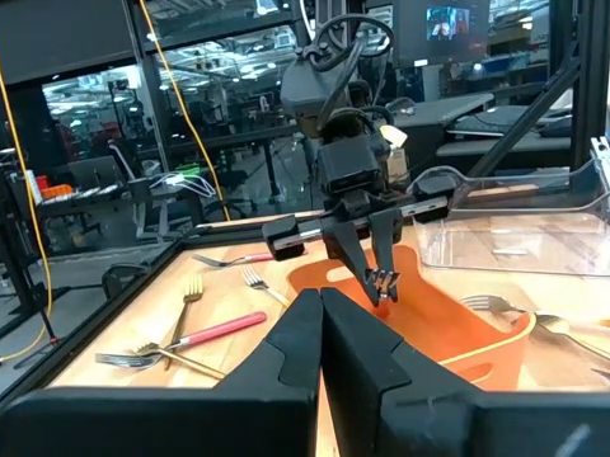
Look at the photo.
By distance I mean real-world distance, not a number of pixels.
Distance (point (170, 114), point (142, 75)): 36 cm
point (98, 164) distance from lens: 244 cm
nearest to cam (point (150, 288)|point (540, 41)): point (150, 288)
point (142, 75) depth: 313 cm
